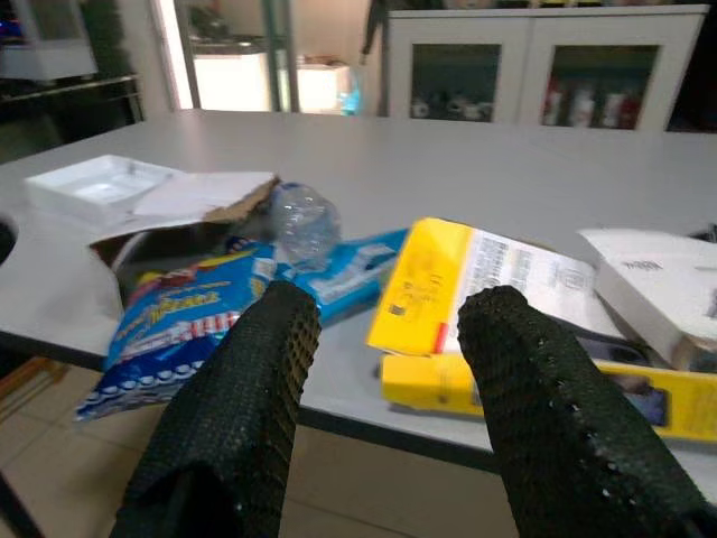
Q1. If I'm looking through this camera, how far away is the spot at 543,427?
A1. about 6.6 cm

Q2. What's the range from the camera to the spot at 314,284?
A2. about 30.8 cm

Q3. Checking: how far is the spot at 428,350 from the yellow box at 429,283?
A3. about 4.5 cm

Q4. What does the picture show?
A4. Two dark, textured gripper fingers are in front of a grey table holding snack packets, a clear plastic bottle, and yellow and white packaging, with a cabinet behind.

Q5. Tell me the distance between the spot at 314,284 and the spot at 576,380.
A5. about 25.0 cm

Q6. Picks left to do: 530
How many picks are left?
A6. There are 530 picks left to do.

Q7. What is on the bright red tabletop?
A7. The tabletop is grey, not red, and it holds packets, a plastic bottle and boxes.

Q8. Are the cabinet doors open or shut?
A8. Shut

